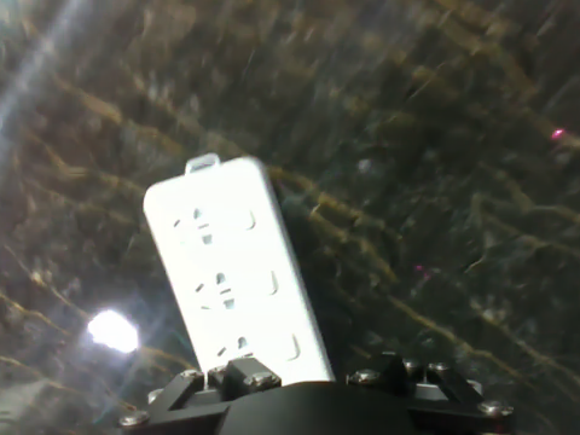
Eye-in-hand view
Let me know the depth of the strip seen at 236,271.
33.2 centimeters.
depth of point 279,18
34.3 centimeters.
Could you tell me how far apart the strip seen at 236,271 and point 302,87 really are?
12.3 centimeters.
Give me the range from the camera to point 123,273.
37.0 centimeters.
Depth of point 302,87 from the viewer?
34.6 centimeters.
What's the depth of point 257,25 in this frame?
34.5 centimeters.
How far is point 3,384 from point 401,278?
27.9 centimeters.
